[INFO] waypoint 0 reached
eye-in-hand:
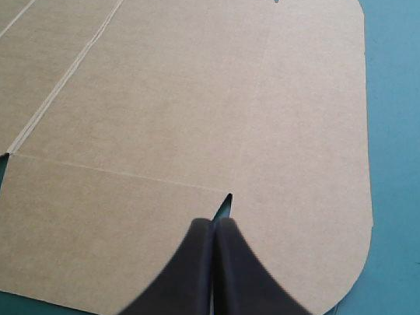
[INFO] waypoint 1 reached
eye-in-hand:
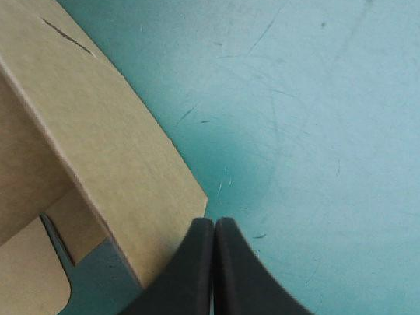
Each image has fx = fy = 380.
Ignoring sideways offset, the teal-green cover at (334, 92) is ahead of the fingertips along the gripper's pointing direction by 0.161m.
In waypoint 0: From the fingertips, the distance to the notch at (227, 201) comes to 0.161m.
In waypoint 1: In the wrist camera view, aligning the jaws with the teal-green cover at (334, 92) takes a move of 0.085m to the right and 0.012m up.
